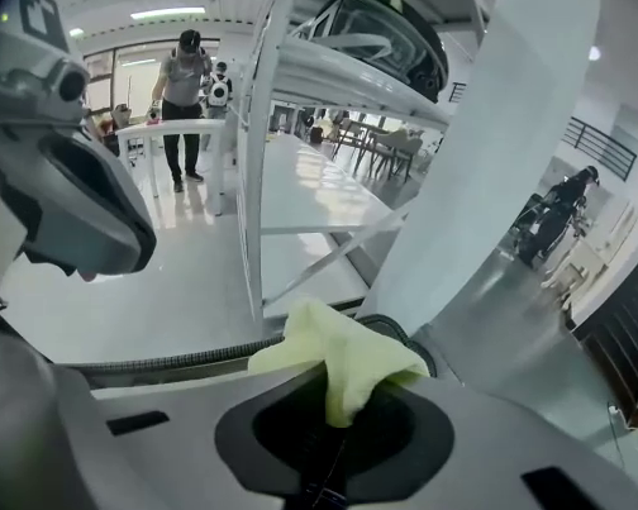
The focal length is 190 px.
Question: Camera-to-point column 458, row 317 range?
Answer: 1043 mm

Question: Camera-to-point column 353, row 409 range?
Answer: 75 mm

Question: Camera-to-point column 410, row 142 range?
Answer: 2476 mm

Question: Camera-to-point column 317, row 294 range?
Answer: 919 mm

